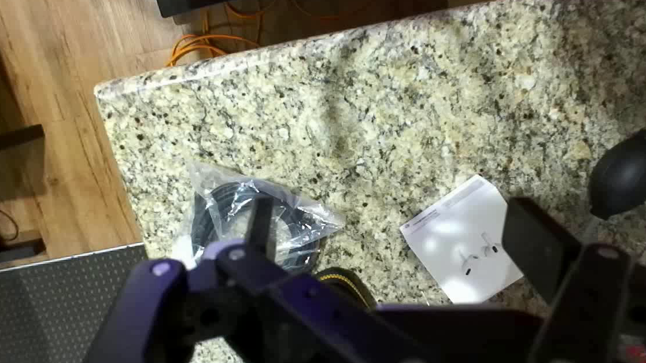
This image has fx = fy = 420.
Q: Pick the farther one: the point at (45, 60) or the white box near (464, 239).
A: The point at (45, 60)
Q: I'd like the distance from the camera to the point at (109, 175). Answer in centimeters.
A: 134.3 cm
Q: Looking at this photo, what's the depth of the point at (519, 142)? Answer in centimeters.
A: 44.0 cm
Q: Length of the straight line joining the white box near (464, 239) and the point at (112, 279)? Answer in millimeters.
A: 1358 mm
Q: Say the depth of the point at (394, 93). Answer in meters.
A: 0.421 m
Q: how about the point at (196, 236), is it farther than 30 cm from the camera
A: Yes
